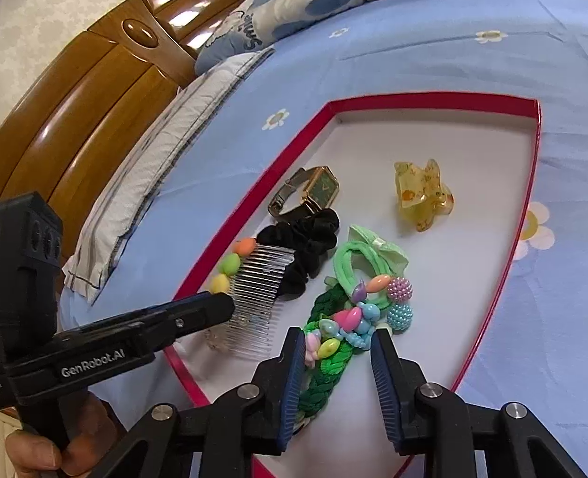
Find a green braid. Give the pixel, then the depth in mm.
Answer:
(327, 376), 134 mm

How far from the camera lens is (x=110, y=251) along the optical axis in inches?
18.64

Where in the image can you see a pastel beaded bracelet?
[350, 320]

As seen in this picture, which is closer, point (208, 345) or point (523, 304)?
point (523, 304)

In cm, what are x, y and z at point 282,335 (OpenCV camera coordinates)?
(-0.8, 6.2, 18.0)

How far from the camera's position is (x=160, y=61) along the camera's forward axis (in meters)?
0.858

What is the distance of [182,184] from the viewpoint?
46.3 centimetres

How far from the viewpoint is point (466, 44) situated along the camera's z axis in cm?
25.5

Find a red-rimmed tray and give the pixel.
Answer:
[529,163]

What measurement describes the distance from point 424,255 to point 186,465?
0.506 feet

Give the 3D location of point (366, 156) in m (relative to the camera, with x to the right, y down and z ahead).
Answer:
(0.060, -0.071, 0.236)

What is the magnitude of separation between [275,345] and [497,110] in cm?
23.8

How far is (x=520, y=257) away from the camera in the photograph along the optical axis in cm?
11.9

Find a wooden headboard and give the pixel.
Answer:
[91, 93]

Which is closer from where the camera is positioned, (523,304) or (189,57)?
(523,304)

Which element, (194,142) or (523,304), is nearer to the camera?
(523,304)

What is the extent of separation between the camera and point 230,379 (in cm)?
18.3

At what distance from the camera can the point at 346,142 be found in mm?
265

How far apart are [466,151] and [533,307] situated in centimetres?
12.4

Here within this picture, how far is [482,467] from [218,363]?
0.183m

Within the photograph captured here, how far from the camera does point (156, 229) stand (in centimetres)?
42.9
